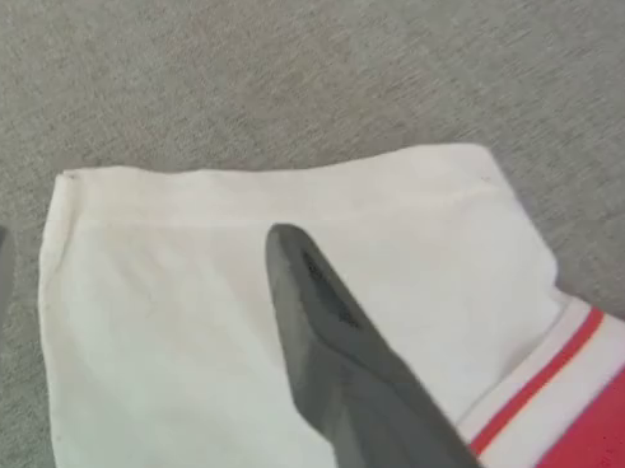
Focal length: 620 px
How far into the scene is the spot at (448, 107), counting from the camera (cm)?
Around 20.3 cm
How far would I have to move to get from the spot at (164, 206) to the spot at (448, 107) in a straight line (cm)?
Around 9.3 cm
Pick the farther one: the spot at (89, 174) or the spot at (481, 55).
The spot at (481, 55)
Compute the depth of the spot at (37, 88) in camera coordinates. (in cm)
Around 17.6 cm
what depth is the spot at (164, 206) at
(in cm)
Around 17.3 cm
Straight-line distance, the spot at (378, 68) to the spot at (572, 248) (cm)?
Around 7.7 cm
